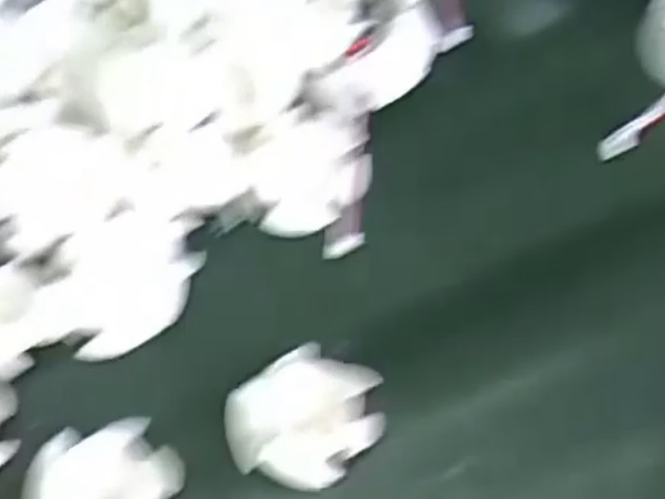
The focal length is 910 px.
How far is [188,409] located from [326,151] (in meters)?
0.10

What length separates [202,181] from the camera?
320 mm

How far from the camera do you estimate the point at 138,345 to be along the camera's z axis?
0.976ft

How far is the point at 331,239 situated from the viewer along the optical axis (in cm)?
32.4

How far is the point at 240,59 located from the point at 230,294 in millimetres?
85

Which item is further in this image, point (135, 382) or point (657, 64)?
point (657, 64)

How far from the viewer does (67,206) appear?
0.989 ft

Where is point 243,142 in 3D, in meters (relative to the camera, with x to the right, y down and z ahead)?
(-0.032, -0.038, 0.327)

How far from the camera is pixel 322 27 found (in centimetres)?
33.4

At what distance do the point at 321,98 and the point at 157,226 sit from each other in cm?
7.6

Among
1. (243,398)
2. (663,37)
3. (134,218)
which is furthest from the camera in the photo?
(663,37)

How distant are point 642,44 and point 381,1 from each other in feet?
0.41

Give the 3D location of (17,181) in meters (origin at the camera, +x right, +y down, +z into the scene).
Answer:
(-0.103, -0.022, 0.291)

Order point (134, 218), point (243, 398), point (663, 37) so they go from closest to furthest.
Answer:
point (243, 398) < point (134, 218) < point (663, 37)

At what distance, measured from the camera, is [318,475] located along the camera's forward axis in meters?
0.27

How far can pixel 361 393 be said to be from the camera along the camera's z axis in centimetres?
28.3

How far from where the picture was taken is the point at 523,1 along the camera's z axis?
17.02 inches

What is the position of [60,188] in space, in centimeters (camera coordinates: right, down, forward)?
(-9.1, -2.1, 29.9)

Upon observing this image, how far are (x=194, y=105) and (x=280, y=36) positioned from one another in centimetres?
4.0

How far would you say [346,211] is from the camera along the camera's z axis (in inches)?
12.98

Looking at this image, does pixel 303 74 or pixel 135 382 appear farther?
pixel 303 74

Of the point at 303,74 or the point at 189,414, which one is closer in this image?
the point at 189,414
